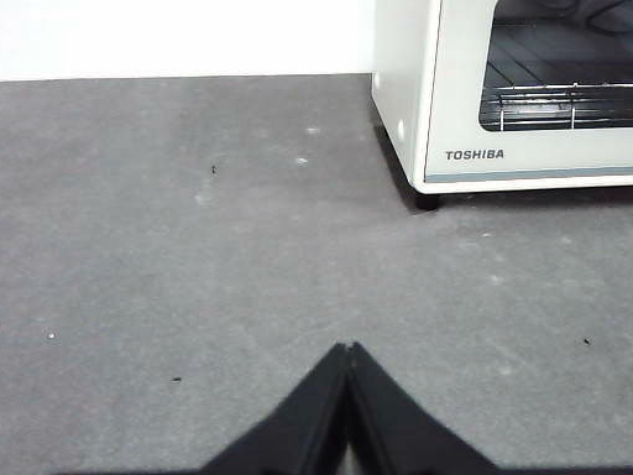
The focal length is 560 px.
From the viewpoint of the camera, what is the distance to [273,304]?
1.086ft

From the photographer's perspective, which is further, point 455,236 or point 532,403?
point 455,236

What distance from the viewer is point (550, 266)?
360mm

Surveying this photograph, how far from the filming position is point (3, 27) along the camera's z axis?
2.151 feet

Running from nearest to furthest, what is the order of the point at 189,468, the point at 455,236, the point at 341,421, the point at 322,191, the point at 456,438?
the point at 456,438, the point at 341,421, the point at 189,468, the point at 455,236, the point at 322,191

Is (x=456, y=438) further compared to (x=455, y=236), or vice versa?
(x=455, y=236)

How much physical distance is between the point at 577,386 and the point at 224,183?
0.304 meters

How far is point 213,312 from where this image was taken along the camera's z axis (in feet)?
1.070

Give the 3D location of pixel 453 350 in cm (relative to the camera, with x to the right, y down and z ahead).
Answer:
(7.3, 6.1, 29.6)

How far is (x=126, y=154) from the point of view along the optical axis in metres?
0.512

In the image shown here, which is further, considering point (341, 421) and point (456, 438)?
point (341, 421)

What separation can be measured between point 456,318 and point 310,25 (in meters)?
0.476

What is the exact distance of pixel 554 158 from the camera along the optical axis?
39.2 cm

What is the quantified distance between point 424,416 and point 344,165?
41.1cm

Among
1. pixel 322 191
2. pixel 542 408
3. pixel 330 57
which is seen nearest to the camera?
pixel 542 408

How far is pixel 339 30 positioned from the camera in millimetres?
683

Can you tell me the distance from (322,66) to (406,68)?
0.318m

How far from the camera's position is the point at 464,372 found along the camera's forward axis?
283 mm

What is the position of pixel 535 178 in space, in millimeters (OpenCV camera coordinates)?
(158, -42, 398)

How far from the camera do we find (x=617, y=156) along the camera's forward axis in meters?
0.394

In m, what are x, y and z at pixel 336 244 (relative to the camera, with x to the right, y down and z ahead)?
(0.014, 0.005, 0.385)

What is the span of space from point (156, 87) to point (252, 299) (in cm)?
41.8

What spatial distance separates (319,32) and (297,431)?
655mm
